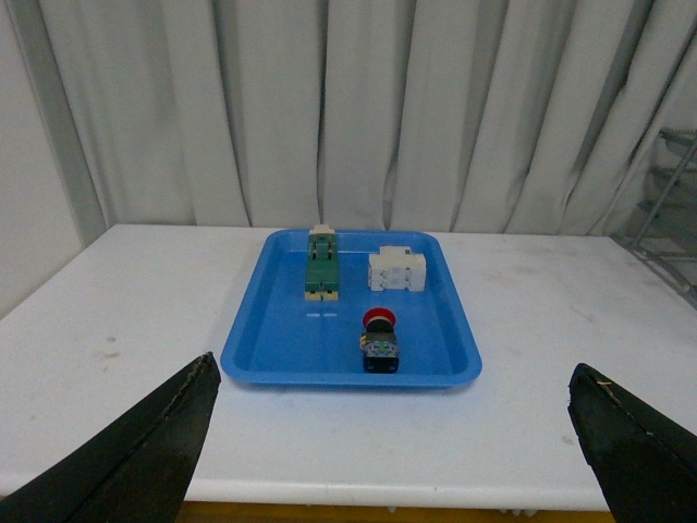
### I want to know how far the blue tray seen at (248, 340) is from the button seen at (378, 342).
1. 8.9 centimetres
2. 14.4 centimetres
2

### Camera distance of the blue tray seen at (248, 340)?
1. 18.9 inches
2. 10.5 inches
1

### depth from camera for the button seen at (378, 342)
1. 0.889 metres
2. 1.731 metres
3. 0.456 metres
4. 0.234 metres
3

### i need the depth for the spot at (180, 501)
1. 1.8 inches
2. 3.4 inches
2

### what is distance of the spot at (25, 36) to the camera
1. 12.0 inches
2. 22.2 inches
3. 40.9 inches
2

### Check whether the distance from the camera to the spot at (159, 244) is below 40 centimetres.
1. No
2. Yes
1

